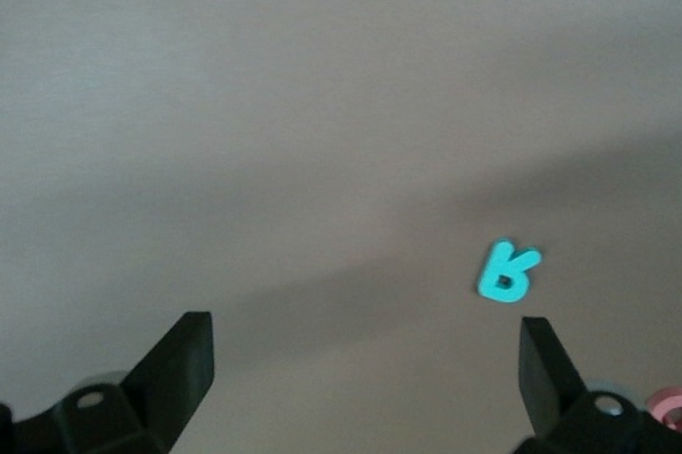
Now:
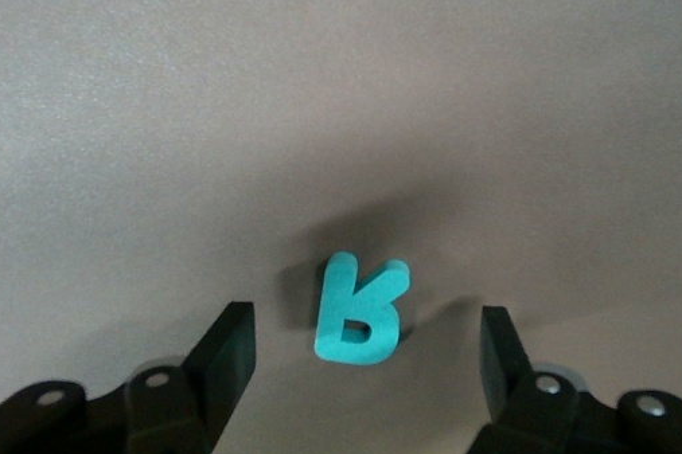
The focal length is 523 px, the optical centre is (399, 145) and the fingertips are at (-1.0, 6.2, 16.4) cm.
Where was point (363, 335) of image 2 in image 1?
[506, 285]
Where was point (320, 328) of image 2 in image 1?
[484, 277]
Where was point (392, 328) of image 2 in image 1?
[525, 283]
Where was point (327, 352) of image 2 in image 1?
[486, 292]
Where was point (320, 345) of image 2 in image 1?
[482, 287]
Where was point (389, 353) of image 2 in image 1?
[520, 298]
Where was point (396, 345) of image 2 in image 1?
[525, 294]
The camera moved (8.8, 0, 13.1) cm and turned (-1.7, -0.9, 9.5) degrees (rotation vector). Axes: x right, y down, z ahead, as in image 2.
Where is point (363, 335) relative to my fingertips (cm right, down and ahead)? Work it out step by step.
In image 1: (506, 285)
Lens distortion: small
Corrected for the turn = (506, 285) rotated by (1.7, 0.9, -9.5) degrees = (534, 249)
Shift in x = 534 - 363 = 171 px
Pixels from centre = 534 - 399 = 135 px
Depth = (focal length · move right - pixels from centre · move ahead) / shift = (523 · 8.8 - 135 · 13.1) / 171 = (4602.4 - 1768.5) / 171 = 2833.9 / 171 = 16.6 cm
Right of the camera = (x - centre x) · depth / focal length = (363 - 399) · 16.6 / 523 = -1.1 cm
Down from the camera = (y - centre y) · depth / focal length = (335 - 145) · 16.6 / 523 = 6.0 cm
From the fingertips = (right, down, depth) - fingertips = (-1.1, 6.0, 16.6) - (-1.0, 6.2, 16.4) = (-0.1, -0.2, 0.2) cm
Between the fingers? yes
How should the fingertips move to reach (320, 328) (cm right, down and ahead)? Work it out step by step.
In image 1: (484, 277)
Lens distortion: small
Corrected for the turn = (484, 277) rotated by (1.7, 0.9, -9.5) degrees = (511, 245)
Shift in x = 511 - 320 = 191 px
Pixels from centre = 511 - 399 = 112 px
Depth = (focal length · move right - pixels from centre · move ahead) / shift = (523 · 8.8 - 112 · 13.1) / 191 = (4602.4 - 1467.2) / 191 = 3135.2 / 191 = 16.4 cm
Right of the camera = (x - centre x) · depth / focal length = (320 - 399) · 16.4 / 523 = -2.5 cm
Down from the camera = (y - centre y) · depth / focal length = (328 - 145) · 16.4 / 523 = 5.7 cm
From the fingertips = (right, down, depth) - fingertips = (-2.5, 5.7, 16.4) - (-1.0, 6.2, 16.4) = (-1.5, -0.5, 0.0) cm
Between the fingers? yes
